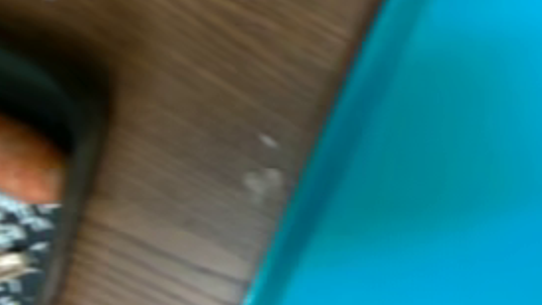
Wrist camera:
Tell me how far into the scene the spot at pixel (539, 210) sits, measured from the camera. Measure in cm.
24.7

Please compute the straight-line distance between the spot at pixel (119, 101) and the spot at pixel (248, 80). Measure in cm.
5.5

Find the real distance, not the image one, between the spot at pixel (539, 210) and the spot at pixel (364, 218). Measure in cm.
7.1

